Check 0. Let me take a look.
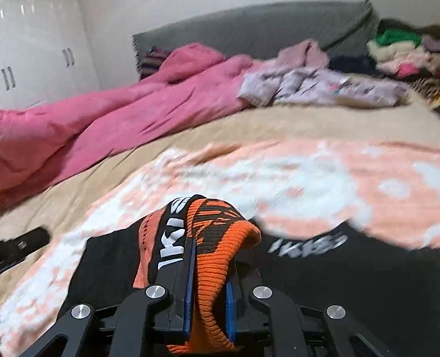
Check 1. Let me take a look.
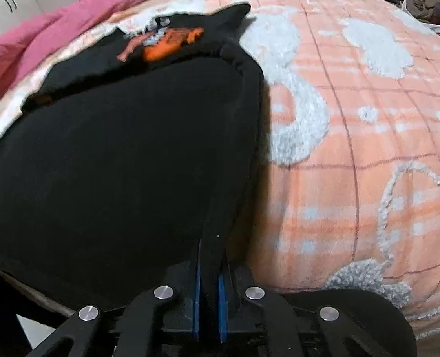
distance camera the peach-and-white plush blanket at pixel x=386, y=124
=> Maybe 6 inches.
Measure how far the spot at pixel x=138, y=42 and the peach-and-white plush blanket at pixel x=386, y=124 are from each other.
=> Best guess: 13 inches.
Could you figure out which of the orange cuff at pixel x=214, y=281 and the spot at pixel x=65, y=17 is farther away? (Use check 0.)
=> It's the spot at pixel x=65, y=17.
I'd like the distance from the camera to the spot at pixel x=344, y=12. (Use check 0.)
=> It's roughly 53 inches from the lens.
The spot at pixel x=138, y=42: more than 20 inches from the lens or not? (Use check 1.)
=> no
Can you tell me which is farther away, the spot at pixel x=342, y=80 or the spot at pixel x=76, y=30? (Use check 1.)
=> I think the spot at pixel x=76, y=30.
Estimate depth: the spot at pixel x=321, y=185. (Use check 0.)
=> 15 inches or so.
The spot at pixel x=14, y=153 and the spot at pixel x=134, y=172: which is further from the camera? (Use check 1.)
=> I'd go with the spot at pixel x=14, y=153.
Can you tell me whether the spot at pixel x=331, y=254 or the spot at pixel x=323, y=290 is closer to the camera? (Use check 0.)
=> The nearer one is the spot at pixel x=323, y=290.
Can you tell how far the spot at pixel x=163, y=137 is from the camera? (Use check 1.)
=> It's roughly 7 inches from the lens.
